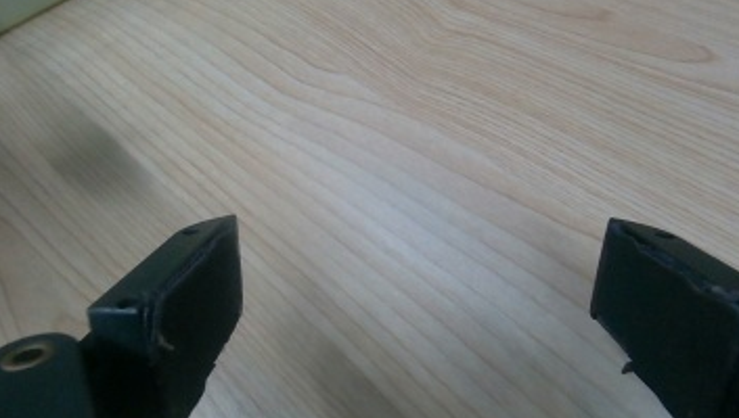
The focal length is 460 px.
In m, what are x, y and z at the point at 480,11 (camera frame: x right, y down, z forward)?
(0.049, -0.087, 0.201)

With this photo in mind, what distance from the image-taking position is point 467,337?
123 mm

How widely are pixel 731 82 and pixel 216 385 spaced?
0.658 ft

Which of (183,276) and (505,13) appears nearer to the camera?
(183,276)

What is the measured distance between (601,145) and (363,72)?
94mm

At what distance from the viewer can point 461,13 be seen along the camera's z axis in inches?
7.95

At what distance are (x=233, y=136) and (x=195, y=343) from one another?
4.45 inches

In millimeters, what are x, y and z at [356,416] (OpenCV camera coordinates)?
(-3, 53, 115)

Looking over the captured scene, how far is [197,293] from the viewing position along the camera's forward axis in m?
0.08

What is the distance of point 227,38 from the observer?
20.8 cm

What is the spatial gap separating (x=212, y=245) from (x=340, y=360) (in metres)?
0.06

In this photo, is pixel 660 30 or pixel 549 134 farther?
pixel 660 30

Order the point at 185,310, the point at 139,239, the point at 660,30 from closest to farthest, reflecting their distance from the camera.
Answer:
the point at 185,310 → the point at 139,239 → the point at 660,30

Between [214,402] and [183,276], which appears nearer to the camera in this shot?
[183,276]

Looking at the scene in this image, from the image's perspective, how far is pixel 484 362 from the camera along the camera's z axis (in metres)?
0.12

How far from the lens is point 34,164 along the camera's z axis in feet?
0.58

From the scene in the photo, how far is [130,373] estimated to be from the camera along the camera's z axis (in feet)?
0.21

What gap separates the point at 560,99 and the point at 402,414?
0.407 ft

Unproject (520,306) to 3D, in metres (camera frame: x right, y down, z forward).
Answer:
(0.042, 0.027, 0.126)

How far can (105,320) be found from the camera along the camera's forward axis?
0.06 metres

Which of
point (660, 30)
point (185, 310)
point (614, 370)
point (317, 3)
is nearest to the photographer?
point (185, 310)

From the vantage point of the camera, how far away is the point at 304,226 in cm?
14.8

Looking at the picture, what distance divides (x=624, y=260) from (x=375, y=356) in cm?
6.7
